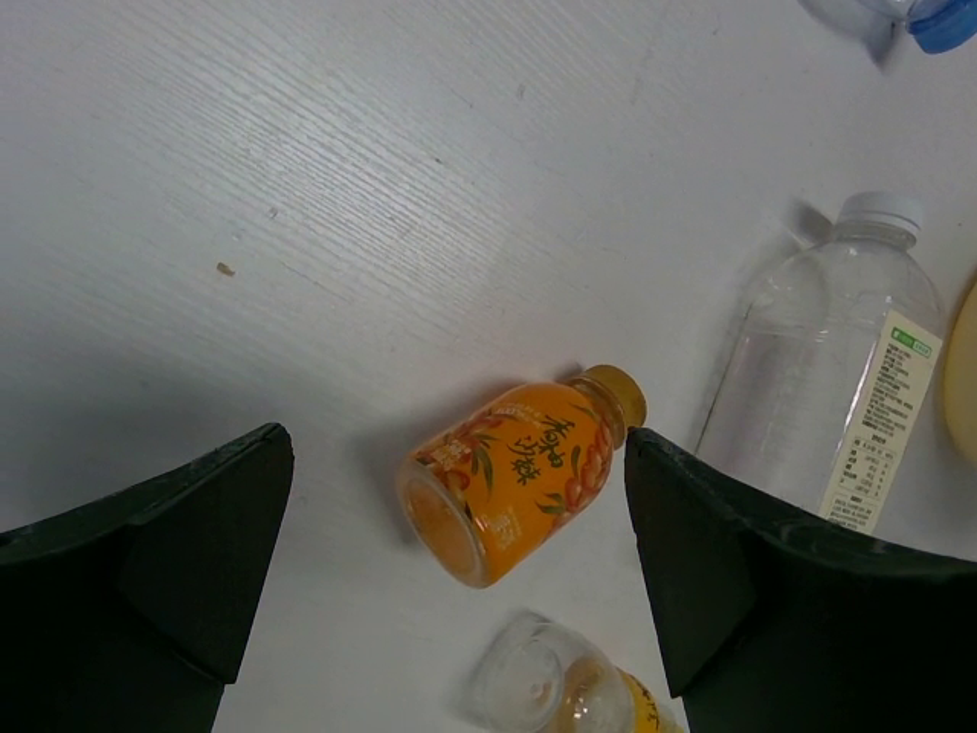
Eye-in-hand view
Starting at the gripper's fingertips, how far do you go along each camera axis (x right, y down, z forward) to get to the orange bottle? Answer in centimeters as x, y, z.
0.9, 2.7, 7.7
Please report the offset of the pale label from the fingertips as a signed x, y, z triple in centimeters along the camera axes x right, y down, z forward.
21.8, -2.3, 14.5
